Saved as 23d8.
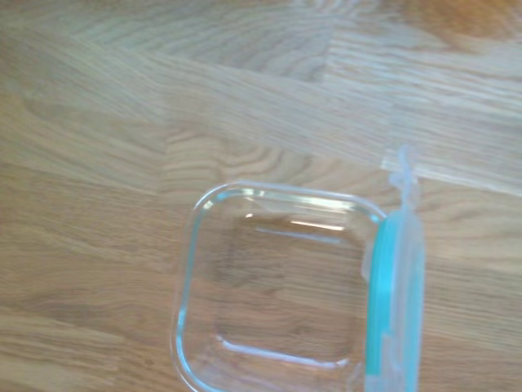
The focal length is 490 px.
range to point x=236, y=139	0.346 metres
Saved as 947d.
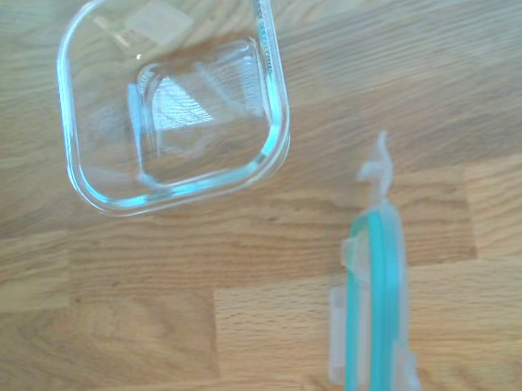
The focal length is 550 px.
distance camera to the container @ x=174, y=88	0.359 metres
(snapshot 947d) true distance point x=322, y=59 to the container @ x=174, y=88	0.098 metres
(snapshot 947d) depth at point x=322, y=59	0.329 metres
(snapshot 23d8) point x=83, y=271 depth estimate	0.347 metres
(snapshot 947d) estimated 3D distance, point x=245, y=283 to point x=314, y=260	0.044 metres
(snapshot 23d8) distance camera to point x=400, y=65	0.340 metres
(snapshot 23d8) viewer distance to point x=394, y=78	0.339 metres
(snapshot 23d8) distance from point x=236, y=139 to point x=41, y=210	0.149 metres
